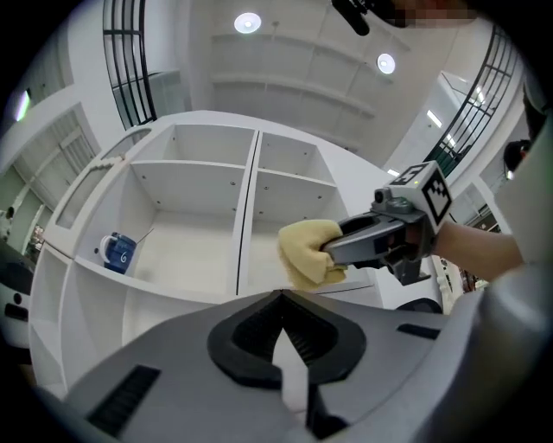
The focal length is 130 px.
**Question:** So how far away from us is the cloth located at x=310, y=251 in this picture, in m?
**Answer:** 0.140 m.

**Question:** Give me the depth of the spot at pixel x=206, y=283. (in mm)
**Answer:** 361 mm.

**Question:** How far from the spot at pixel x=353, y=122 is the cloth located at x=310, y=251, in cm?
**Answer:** 453.6 cm.

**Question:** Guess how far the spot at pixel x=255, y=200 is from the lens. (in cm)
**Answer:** 43.3 cm.

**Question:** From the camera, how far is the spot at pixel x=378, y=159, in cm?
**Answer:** 359.5 cm.

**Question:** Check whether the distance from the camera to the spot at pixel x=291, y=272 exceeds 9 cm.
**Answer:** Yes.

